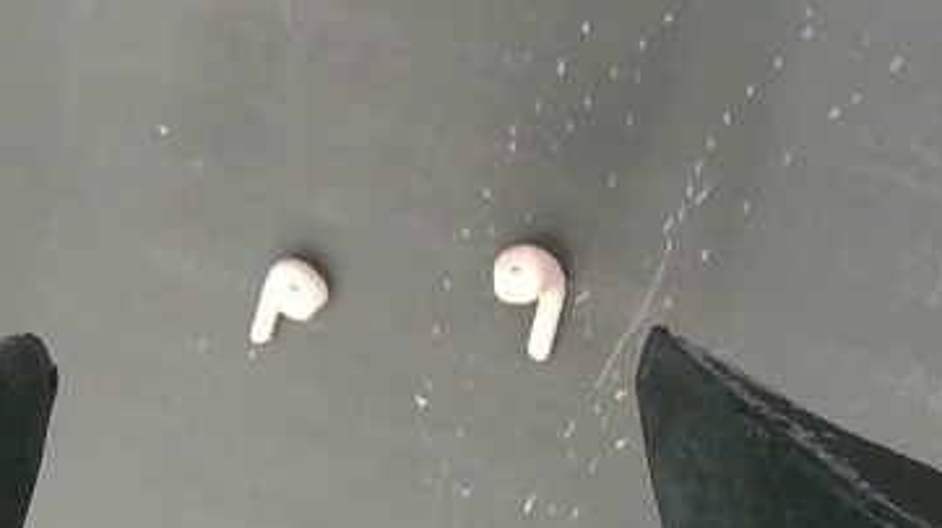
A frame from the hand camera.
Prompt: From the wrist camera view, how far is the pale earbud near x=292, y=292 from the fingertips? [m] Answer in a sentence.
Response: The pale earbud near x=292, y=292 sits 0.142 meters from the gripper's fingertips.

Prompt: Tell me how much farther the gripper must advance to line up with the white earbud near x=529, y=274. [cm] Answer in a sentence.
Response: The forward offset of the white earbud near x=529, y=274 from the gripper's fingertips along the tool axis is 7.6 centimeters.

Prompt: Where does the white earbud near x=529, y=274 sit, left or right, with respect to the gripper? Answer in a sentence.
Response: To reach the white earbud near x=529, y=274, the hand has to go right.

